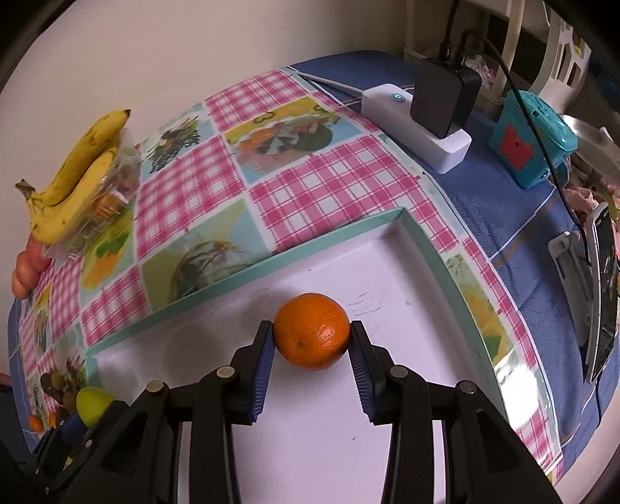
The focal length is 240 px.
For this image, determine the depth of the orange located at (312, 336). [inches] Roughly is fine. Looks like 4 in.
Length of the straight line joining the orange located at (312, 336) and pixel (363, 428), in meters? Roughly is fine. It comes to 0.08 m.
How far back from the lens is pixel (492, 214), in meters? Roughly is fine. That's 0.16 m.
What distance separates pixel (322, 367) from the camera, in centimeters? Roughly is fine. The camera is 11 cm from pixel (322, 367).
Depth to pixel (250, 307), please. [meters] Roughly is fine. Roughly 0.16 m from the viewpoint.
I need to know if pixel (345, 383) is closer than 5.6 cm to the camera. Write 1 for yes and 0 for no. 0
